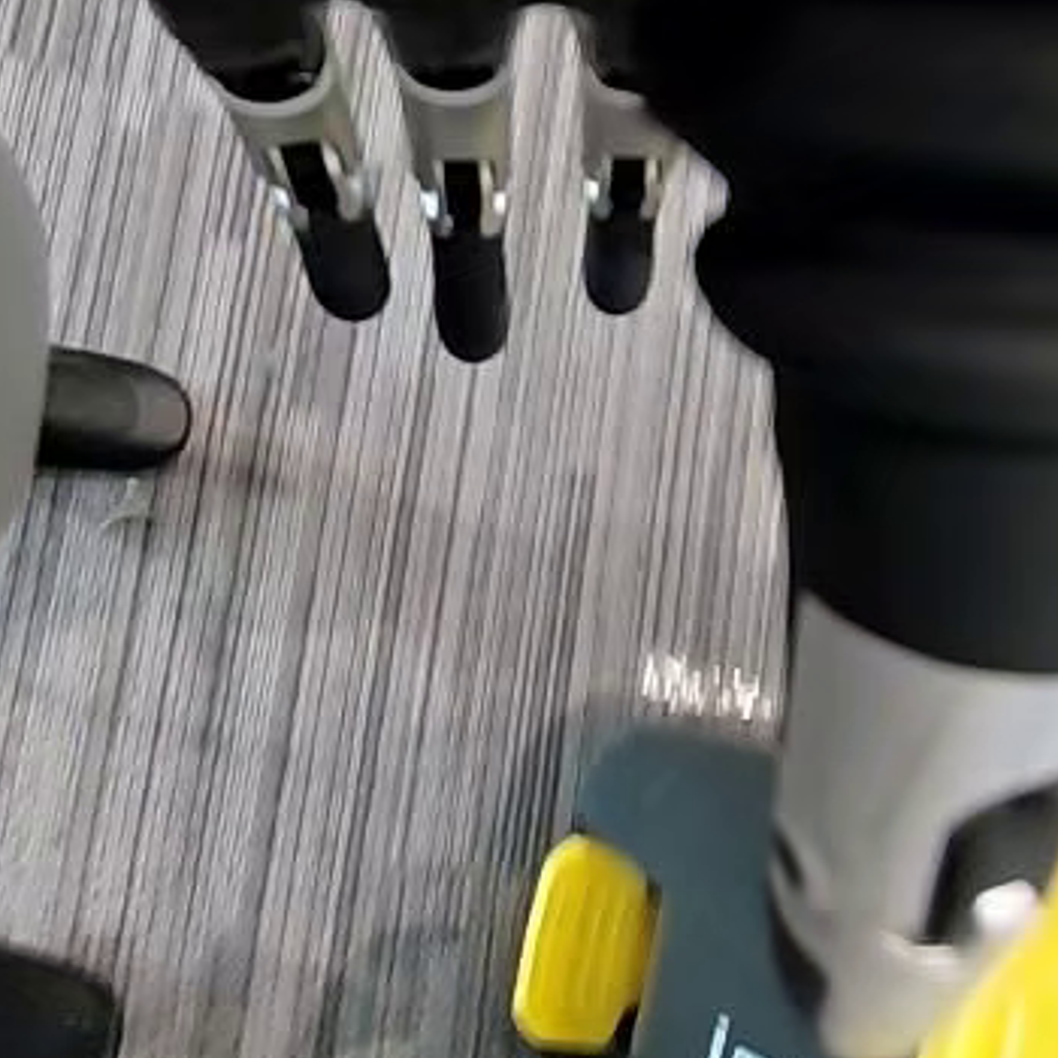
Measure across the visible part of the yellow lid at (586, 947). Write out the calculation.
True size ≈ 11.1 cm
Edge pixels: (566, 1050), (606, 849)
Size in pixels = √((606 - 566)² + (1050 - 849)²) = 205 px
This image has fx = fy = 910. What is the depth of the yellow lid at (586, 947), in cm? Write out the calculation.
Distance = focal length × true size / size in pixels = 910 × 11.1 / 205 = 49.3 cm
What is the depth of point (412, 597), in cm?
58.5
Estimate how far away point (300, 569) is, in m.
0.563
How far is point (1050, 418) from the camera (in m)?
0.073
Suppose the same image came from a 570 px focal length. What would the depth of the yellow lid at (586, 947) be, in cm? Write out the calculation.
Distance = focal length × true size / size in pixels = 570 × 11.1 / 205 = 30.9 cm
